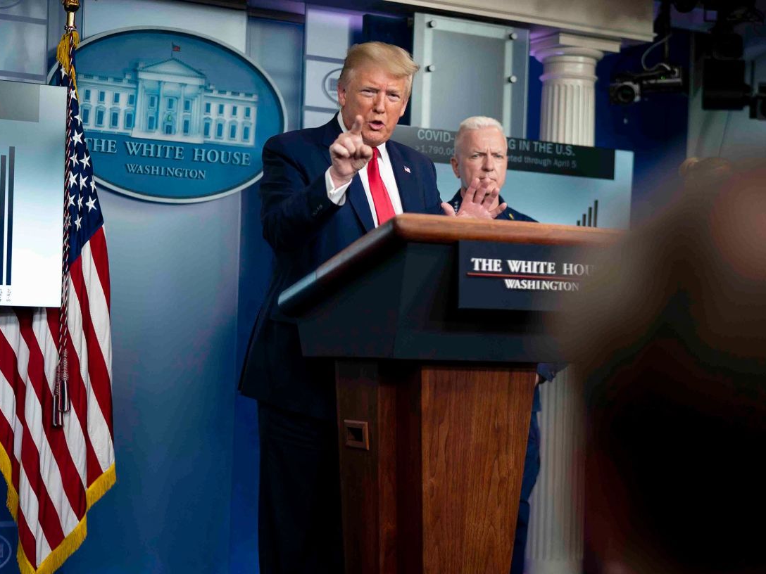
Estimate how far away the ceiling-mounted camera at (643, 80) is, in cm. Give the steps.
Edges: (608, 91), (686, 74)
True size ≈ 34.6 cm
Size in the image = √((686 - 608)² + (91 - 74)²) = 80 px
Focal length ≈ 1190 px
Distance from the camera = focal length × true size / size in the image = 1190 × 34.6 / 80 = 514.7 cm
